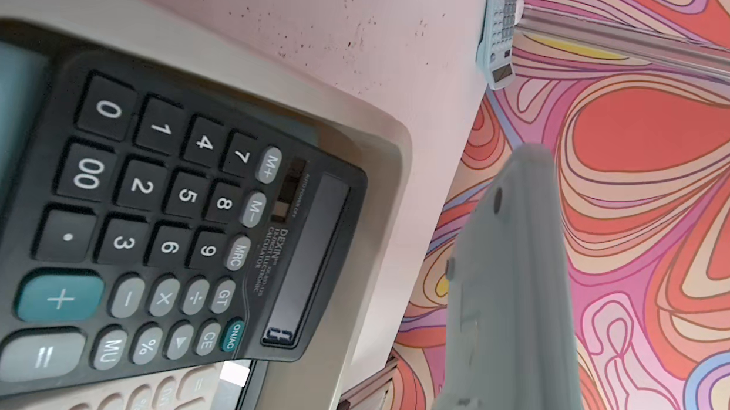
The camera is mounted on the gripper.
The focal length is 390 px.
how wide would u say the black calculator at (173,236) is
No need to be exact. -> 15 cm
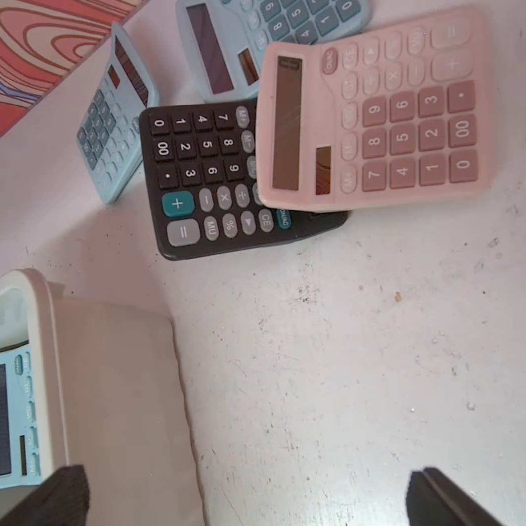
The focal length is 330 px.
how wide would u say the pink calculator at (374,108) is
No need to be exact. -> 16 cm
